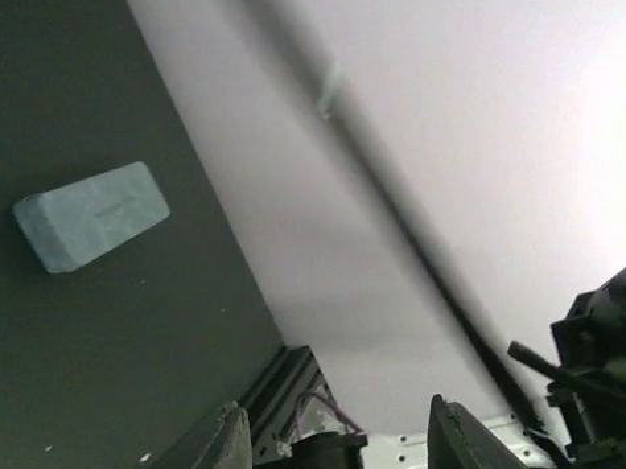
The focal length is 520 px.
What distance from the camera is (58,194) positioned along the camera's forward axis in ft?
1.42

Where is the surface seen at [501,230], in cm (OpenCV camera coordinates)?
(26.5, -0.5, 71.7)

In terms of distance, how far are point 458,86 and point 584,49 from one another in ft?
0.52

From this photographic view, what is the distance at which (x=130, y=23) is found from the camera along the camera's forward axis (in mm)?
707

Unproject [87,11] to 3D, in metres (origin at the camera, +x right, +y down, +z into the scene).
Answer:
(-0.267, -0.264, 0.630)

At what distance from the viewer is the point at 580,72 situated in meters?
0.65

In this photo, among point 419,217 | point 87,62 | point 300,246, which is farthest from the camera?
point 300,246

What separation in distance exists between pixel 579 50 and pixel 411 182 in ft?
0.89

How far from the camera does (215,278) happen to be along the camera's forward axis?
666mm

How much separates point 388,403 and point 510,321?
242mm

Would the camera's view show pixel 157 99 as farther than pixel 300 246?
No

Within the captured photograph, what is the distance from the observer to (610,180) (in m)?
0.66

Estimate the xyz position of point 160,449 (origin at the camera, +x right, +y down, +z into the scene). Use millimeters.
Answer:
(-140, 198, 475)

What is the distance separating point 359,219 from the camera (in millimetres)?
781

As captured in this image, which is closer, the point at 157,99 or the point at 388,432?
the point at 157,99

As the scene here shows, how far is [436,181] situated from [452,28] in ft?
0.67

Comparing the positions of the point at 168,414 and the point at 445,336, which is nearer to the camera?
the point at 168,414

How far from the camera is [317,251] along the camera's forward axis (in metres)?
0.81

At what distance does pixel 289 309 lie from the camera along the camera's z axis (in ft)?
2.75

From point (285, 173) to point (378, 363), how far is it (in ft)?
1.10

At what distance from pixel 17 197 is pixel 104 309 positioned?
0.12 metres

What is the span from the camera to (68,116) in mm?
531

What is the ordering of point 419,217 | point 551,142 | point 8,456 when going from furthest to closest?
point 419,217 > point 551,142 > point 8,456
